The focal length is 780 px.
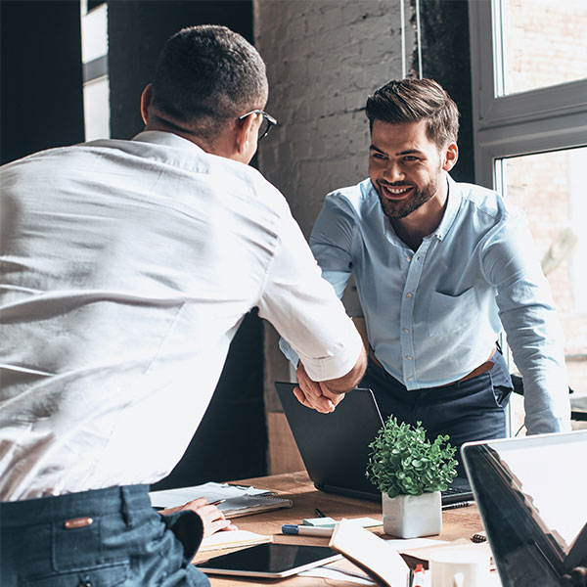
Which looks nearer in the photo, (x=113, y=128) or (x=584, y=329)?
(x=584, y=329)

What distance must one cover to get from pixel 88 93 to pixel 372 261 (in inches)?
74.5

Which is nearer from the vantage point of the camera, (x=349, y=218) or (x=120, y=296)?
(x=120, y=296)

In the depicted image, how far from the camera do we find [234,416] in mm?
3869

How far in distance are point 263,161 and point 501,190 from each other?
1320 millimetres

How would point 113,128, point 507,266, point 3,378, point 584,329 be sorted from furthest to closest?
point 113,128 > point 584,329 > point 507,266 > point 3,378

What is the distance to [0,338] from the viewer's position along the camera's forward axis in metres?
1.03

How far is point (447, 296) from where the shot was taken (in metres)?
2.24

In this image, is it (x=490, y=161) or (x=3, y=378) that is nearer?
(x=3, y=378)

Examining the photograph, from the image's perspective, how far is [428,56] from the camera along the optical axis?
10.5 feet

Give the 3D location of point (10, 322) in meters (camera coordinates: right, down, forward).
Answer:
(-0.38, 0.04, 1.03)

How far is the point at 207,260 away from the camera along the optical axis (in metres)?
1.07

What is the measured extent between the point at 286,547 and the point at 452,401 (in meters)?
0.95

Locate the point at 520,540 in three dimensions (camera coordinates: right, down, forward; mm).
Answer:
(292, 317, 997)

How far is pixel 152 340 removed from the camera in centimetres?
103

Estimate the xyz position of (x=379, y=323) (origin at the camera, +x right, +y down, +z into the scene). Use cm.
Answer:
(26, 9, 235)

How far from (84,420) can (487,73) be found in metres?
2.65

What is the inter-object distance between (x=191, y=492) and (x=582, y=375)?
172 cm

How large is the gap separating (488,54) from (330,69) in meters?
0.78

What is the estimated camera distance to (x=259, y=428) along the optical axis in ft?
13.0

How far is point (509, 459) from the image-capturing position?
3.37 feet

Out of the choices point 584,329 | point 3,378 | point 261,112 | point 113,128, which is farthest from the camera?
point 113,128

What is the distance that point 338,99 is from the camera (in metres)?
3.58
